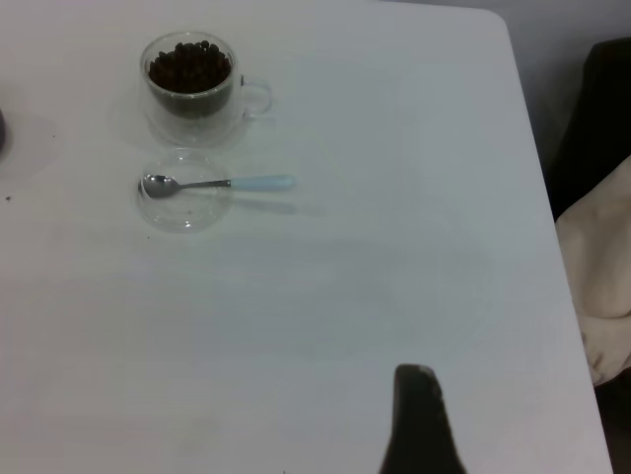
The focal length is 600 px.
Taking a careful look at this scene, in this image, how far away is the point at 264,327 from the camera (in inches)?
19.33

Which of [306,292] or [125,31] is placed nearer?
[306,292]

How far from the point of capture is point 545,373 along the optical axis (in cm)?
49.4

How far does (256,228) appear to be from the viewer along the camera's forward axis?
0.538 meters

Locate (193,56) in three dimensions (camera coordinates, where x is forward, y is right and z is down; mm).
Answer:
(553, -107, -170)

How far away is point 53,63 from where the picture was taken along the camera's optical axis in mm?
612

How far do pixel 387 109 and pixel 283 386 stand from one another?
31.4 cm

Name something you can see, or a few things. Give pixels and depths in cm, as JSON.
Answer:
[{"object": "beige cloth", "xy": [600, 267], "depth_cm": 71.1}, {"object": "coffee cup", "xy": [192, 84], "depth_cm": 55.1}]

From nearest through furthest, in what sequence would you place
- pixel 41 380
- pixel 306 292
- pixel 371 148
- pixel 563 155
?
1. pixel 41 380
2. pixel 306 292
3. pixel 371 148
4. pixel 563 155

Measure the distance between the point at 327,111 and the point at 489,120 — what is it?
0.170 meters

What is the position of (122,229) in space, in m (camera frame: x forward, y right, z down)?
(0.524, -0.163, -0.011)

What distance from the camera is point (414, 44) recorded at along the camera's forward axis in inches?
26.72

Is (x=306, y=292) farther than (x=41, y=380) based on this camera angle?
Yes

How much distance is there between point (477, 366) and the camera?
0.490m

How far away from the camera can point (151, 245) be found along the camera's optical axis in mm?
519

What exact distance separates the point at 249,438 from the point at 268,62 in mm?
391

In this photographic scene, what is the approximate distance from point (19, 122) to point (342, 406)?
0.397 metres

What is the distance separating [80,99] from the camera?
0.593 m
